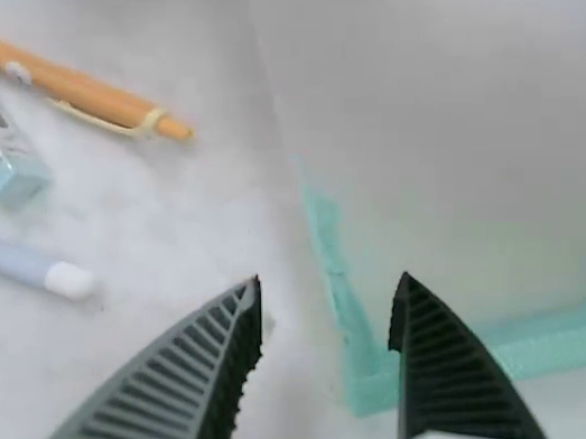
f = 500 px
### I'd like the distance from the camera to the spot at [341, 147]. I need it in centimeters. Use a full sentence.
From the lens, the spot at [341, 147] is about 16.5 centimetres away.

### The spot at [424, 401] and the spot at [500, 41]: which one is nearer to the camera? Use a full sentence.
In this photo, of the spot at [424, 401] and the spot at [500, 41], the one closer to the camera is the spot at [424, 401].

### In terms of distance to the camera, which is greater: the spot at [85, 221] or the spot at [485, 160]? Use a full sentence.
Of the spot at [85, 221] and the spot at [485, 160], the more distant from the viewpoint is the spot at [85, 221].

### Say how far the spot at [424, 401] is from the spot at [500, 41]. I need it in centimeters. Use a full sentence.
The distance separating the spot at [424, 401] and the spot at [500, 41] is roughly 11.2 centimetres.

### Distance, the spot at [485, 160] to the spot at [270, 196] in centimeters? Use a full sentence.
The 3D distance between the spot at [485, 160] and the spot at [270, 196] comes to 6.9 centimetres.

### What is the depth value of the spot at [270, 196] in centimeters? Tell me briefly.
The depth of the spot at [270, 196] is 17.1 centimetres.

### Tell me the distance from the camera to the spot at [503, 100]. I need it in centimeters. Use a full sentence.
In camera coordinates, the spot at [503, 100] has a depth of 15.1 centimetres.

